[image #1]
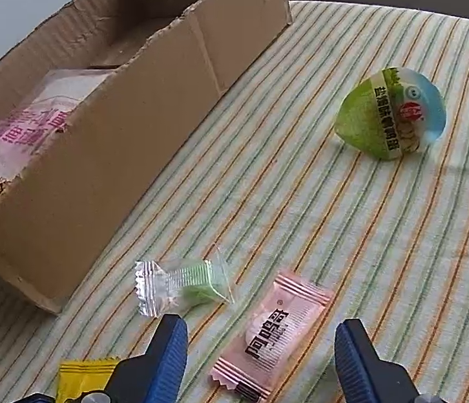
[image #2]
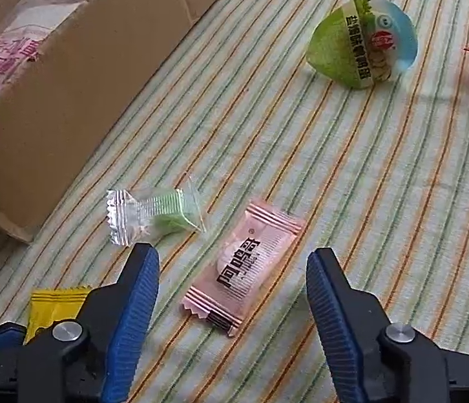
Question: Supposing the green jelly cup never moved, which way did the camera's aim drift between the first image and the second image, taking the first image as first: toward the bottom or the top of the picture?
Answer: The bottom

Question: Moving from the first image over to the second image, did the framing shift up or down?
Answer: Down

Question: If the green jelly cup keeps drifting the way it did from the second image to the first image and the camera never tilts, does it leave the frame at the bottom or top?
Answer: Bottom

